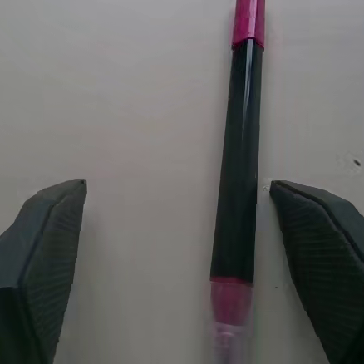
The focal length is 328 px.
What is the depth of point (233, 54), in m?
0.12
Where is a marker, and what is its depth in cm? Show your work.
Position in the image: (241, 155)
Opposite edges: (221, 169), (258, 171)
Size in pixels = sqrt((258 - 221)^2 + (171 - 169)^2) = 37 px
True size ≈ 1.1 cm
Depth = focal length * true size / size in pixels = 328 * 1.1 / 37 = 9.8 cm
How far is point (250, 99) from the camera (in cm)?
10.6
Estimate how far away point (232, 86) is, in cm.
11.0
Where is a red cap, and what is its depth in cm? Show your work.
Position in the image: (249, 12)
Opposite edges: (235, 11), (264, 12)
Size in pixels = sqrt((264 - 235)^2 + (12 - 11)^2) = 29 px
True size ≈ 1.0 cm
Depth = focal length * true size / size in pixels = 328 * 1.0 / 29 = 11.3 cm
